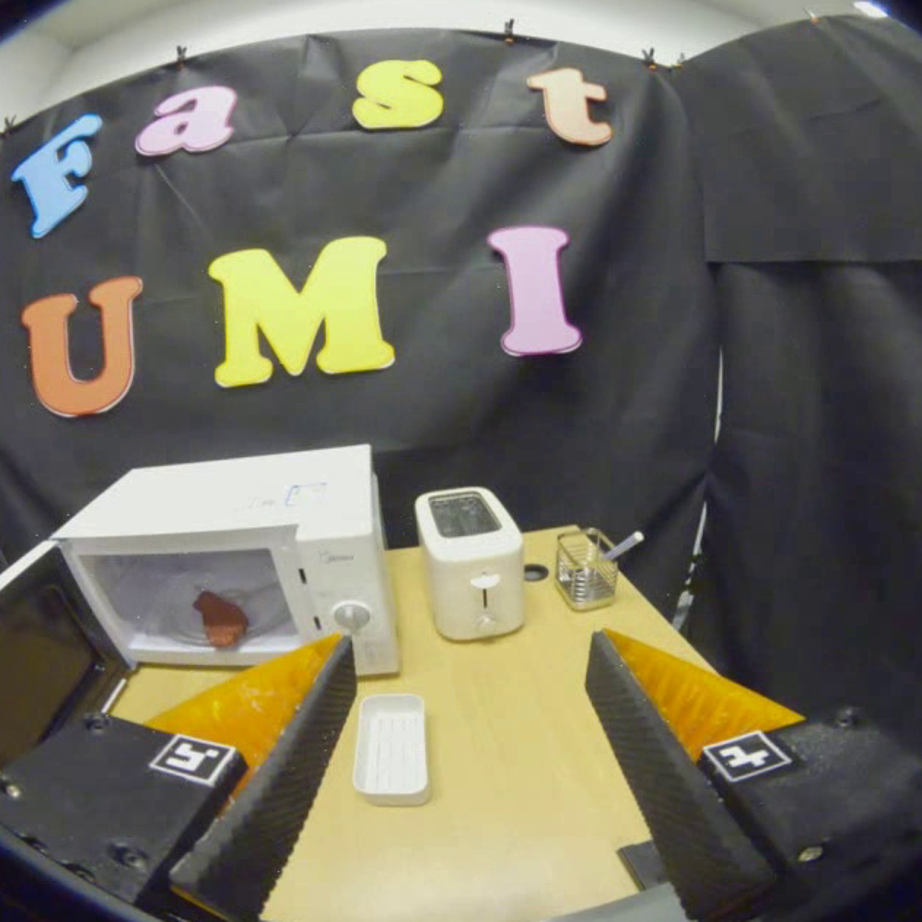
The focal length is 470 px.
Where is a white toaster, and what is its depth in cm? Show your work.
Pixel: (469, 560)
Opposite edges: (426, 570), (523, 556)
Apparent size = sqrt((523 - 426)**2 + (570 - 556)**2) = 98 px
Actual size ~ 12.7 cm
Distance = focal length * actual size / apparent size = 470 * 12.7 / 98 = 60.9 cm
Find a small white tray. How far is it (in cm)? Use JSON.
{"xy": [393, 747], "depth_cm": 40.6}
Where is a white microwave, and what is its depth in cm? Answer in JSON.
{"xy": [272, 507], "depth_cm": 50.2}
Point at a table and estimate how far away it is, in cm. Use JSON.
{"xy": [506, 801], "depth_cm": 34.3}
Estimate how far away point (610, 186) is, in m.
0.801
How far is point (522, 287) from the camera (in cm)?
87.1
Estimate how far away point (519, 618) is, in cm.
62.4
